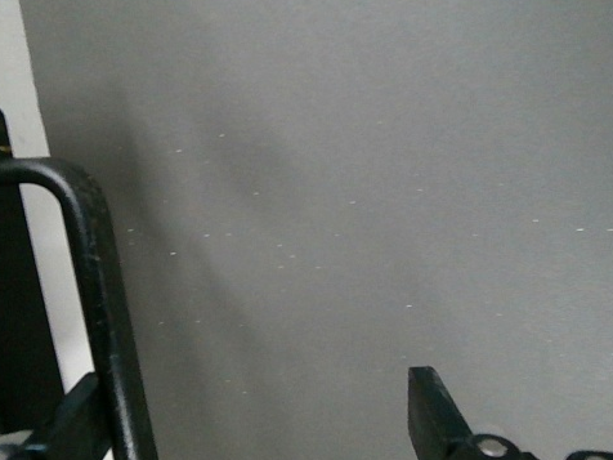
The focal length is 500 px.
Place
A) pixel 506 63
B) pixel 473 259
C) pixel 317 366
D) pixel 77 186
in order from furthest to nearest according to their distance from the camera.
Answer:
pixel 317 366, pixel 473 259, pixel 506 63, pixel 77 186

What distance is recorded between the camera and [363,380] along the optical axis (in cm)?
30.0

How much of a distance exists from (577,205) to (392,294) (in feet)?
0.36

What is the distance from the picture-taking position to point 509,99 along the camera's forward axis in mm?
264

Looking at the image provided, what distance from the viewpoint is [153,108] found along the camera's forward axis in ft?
0.93

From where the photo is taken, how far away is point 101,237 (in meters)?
0.13

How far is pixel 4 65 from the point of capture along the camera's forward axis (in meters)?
0.16

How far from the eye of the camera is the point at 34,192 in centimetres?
16.0

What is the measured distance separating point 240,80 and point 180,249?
0.342 feet

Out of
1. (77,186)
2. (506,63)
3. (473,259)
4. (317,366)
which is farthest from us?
(317,366)

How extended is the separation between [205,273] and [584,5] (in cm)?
25.1

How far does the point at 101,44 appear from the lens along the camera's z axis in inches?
10.96

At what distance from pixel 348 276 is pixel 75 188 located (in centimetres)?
18.4

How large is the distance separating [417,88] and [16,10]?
189 millimetres

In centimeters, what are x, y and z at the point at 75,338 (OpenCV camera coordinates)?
(-7.8, 3.6, 16.7)

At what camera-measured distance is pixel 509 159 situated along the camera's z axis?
0.884ft

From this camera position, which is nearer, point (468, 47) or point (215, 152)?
point (468, 47)

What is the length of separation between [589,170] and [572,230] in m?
0.03

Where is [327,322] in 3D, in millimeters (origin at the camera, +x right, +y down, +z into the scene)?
(12, 54, 296)

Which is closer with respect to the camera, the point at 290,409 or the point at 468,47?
the point at 468,47

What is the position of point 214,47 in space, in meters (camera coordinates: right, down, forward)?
(-0.051, -0.102, 0.273)

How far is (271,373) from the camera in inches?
11.99

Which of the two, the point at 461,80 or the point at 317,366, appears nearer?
the point at 461,80
